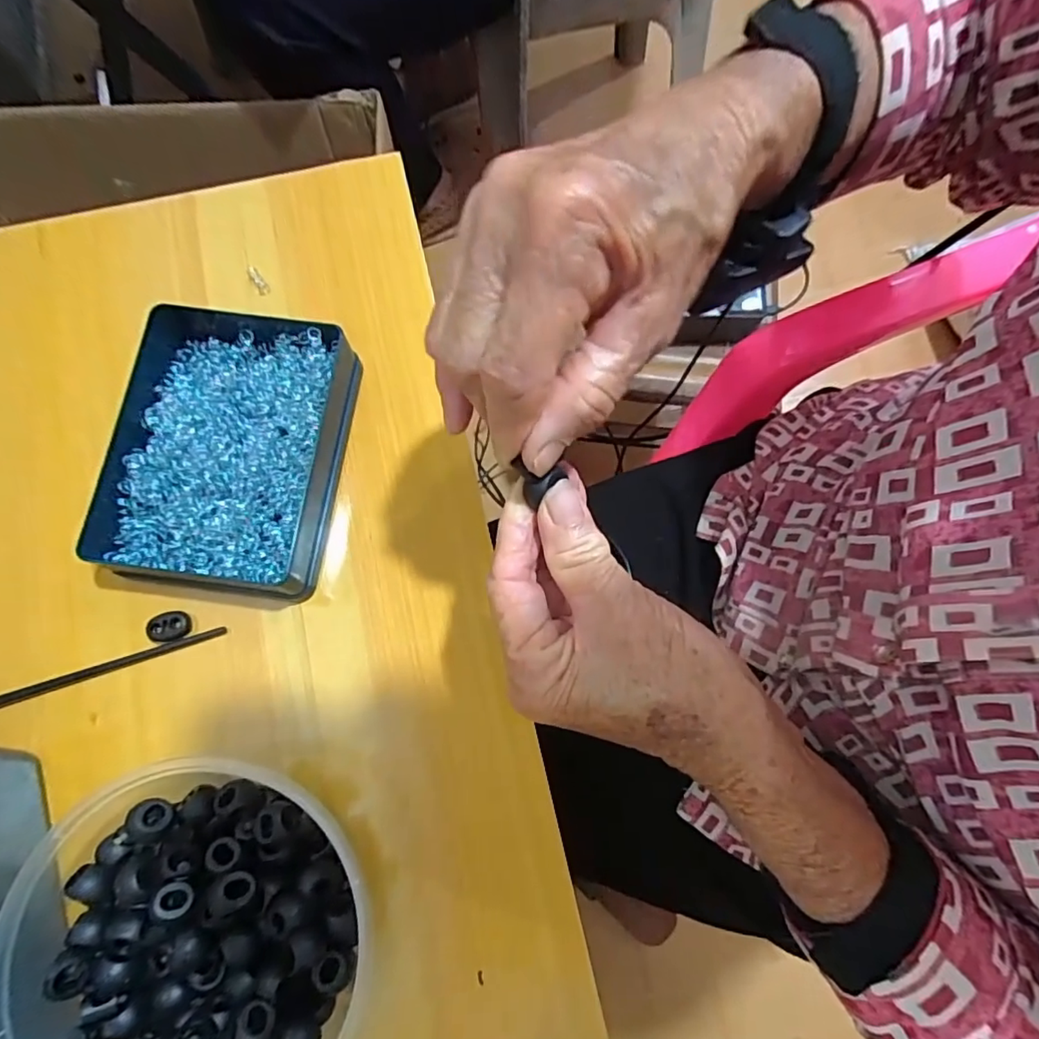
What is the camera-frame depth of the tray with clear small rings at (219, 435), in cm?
29.7
